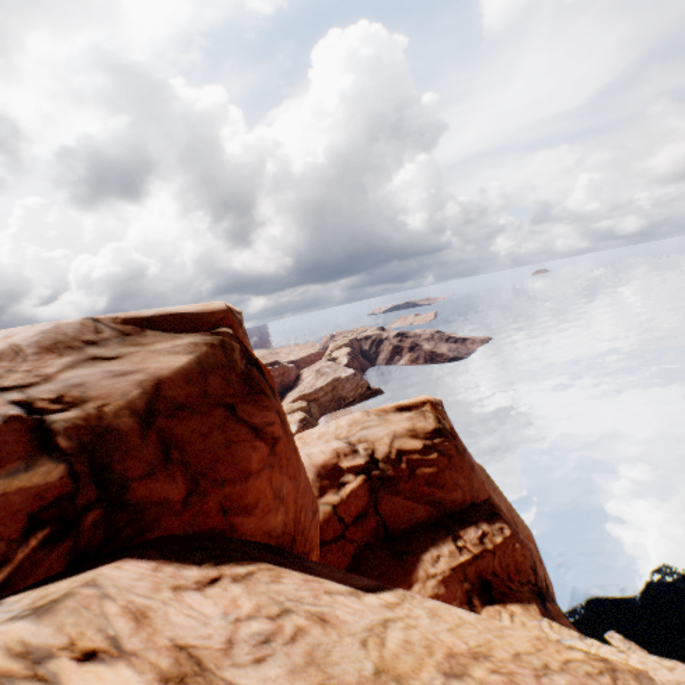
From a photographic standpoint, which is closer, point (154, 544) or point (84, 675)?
point (84, 675)

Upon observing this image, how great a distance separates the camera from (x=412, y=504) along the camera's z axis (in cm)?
2257

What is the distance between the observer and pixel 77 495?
603cm

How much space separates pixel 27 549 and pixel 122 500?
4.12 feet

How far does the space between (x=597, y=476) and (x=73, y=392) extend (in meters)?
57.6

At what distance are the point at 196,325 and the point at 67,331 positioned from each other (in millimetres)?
2654

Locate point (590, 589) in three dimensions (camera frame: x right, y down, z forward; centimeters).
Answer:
(1970, 1964, 3658)

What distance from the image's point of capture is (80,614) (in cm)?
453

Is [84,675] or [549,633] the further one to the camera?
[549,633]

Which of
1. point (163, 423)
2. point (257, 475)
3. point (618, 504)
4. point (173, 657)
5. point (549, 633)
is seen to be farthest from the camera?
point (618, 504)

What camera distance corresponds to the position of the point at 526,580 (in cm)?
2089

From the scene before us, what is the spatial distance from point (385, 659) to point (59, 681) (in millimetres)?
3386

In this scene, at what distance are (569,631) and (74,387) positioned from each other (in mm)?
18711

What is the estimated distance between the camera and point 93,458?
655 centimetres

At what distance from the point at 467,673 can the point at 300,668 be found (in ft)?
6.95

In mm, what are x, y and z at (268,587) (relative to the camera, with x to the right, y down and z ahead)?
(-1016, 3336, 6239)

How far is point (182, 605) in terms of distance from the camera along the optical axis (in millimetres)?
5282

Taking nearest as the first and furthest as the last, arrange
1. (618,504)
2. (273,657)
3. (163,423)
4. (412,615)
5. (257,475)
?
1. (273,657)
2. (412,615)
3. (163,423)
4. (257,475)
5. (618,504)

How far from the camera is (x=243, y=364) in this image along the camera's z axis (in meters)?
10.2

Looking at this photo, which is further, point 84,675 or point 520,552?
point 520,552

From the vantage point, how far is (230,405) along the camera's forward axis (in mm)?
9141

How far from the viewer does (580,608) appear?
115 feet

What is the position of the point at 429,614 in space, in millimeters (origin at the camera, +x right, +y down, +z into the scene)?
(1353, 4257, 7206)
